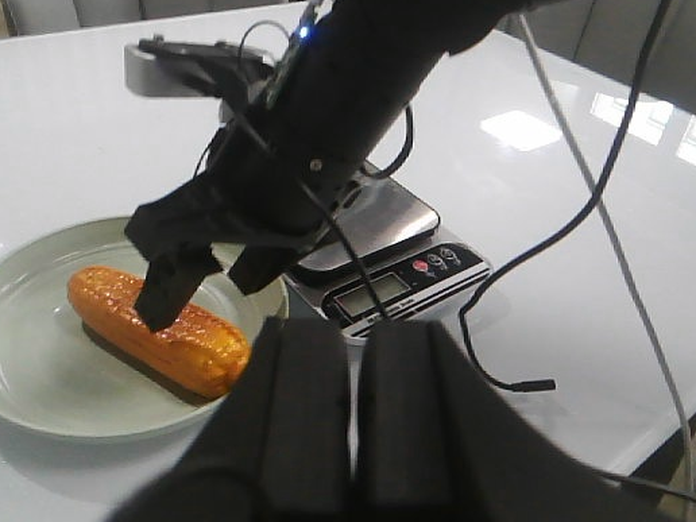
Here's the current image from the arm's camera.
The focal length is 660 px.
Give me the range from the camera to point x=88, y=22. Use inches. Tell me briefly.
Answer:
Along the camera's viewing axis, point x=88, y=22 is 43.5 in out.
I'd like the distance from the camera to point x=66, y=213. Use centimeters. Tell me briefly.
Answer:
In camera coordinates, point x=66, y=213 has a depth of 54.6 cm.
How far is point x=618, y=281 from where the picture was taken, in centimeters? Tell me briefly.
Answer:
Point x=618, y=281 sits 54.8 cm from the camera.
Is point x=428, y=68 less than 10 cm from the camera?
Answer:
no
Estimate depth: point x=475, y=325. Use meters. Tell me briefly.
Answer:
Point x=475, y=325 lies at roughly 0.490 m from the camera.
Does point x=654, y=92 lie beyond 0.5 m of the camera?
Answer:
yes
